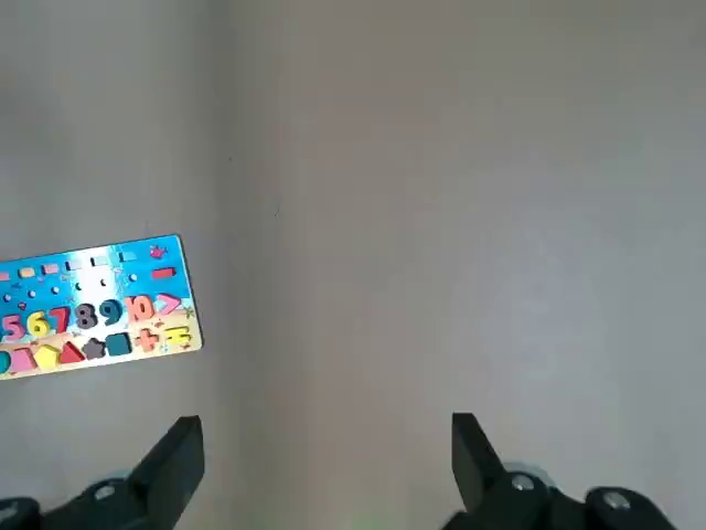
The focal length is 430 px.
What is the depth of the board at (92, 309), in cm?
65.6
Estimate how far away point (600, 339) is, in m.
0.66
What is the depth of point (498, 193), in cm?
62.5
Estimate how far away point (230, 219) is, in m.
0.63
